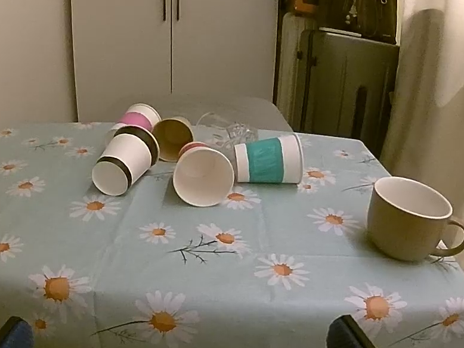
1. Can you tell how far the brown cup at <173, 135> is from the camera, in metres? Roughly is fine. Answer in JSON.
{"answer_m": 0.58}
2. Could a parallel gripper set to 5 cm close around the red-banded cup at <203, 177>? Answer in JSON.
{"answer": false}
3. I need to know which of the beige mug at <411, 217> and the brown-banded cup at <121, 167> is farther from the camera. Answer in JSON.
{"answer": "brown-banded cup"}
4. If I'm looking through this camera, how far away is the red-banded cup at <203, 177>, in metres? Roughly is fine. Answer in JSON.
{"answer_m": 0.45}
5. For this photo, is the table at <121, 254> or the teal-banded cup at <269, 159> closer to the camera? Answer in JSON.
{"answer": "table"}
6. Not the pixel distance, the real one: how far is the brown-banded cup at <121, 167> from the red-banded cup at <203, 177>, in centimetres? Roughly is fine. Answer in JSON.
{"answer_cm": 10}
